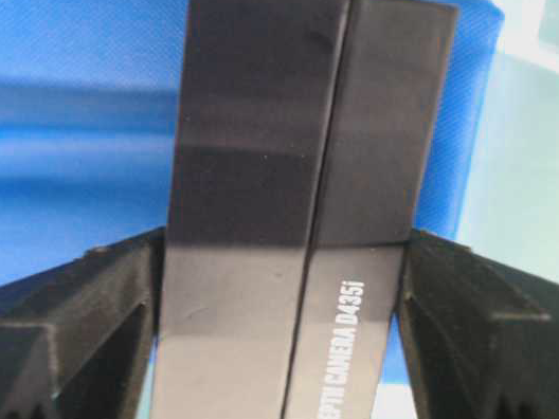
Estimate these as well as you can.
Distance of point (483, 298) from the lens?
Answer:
10.0 centimeters or so.
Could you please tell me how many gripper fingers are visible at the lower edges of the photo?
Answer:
There are two gripper fingers visible.
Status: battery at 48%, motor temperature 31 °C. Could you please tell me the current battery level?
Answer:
The battery is at 48%.
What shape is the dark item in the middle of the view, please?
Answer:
Long and boxy, with straight edges
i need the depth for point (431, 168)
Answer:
The depth is 23.9 centimeters.
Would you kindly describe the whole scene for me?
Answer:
A dark box with white lettering on its side sits in the middle of the view, with dark, blurry gripper parts on either side of it. Behind it is a bright blue fabric-like material, and a pale greenish surface shows at the right.
